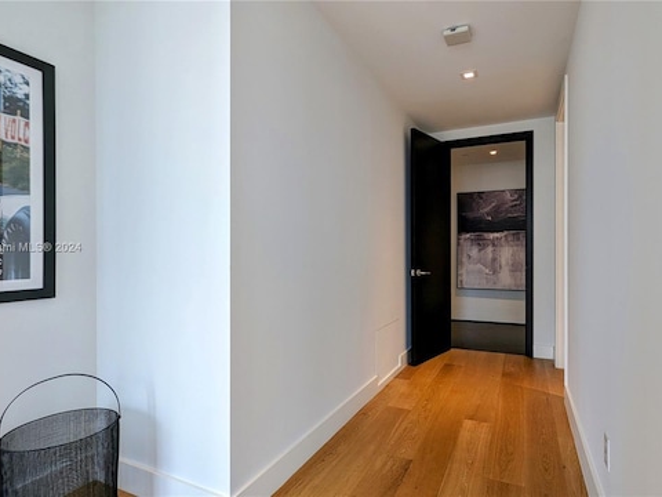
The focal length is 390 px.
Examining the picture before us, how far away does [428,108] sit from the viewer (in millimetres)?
3703

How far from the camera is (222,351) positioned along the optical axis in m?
1.61

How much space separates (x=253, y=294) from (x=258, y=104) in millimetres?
839

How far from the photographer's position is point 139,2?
186 cm

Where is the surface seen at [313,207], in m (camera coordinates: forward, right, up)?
(2.20, -0.09, 0.23)

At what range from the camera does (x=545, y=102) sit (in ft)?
11.6

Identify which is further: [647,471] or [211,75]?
[211,75]

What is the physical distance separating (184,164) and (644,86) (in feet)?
5.34

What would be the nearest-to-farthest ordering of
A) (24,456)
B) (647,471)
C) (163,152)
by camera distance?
(647,471) < (24,456) < (163,152)

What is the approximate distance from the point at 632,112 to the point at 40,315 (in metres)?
2.39

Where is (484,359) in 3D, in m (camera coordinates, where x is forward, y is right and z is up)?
(3.94, 1.56, -1.12)

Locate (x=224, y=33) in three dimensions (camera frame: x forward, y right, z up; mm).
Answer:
(1609, -429, 865)

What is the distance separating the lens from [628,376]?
1.19m

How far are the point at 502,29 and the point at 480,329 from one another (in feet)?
13.5

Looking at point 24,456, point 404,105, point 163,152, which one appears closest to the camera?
point 24,456

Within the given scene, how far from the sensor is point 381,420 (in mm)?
2585

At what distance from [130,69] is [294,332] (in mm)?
1475

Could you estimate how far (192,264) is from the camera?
1692mm

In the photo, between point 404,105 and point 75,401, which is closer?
point 75,401

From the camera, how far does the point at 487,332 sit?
531cm

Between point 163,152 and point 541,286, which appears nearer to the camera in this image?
point 163,152

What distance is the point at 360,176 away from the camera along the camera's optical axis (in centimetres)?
283

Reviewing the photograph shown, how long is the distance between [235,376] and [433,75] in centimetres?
259
